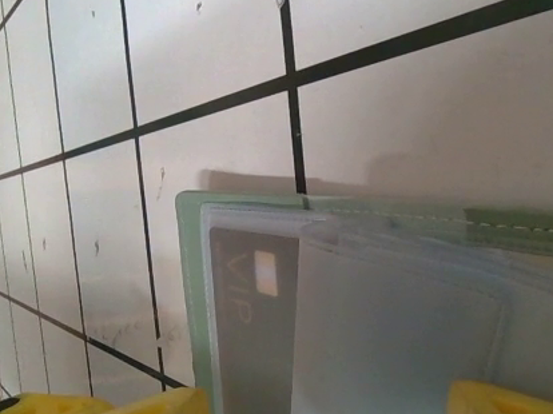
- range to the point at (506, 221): 0.090 m
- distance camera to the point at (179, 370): 0.204 m
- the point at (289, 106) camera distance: 0.136 m
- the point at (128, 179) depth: 0.225 m
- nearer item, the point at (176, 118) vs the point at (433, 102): the point at (433, 102)
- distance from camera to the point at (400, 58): 0.106 m
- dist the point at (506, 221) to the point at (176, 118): 0.125 m
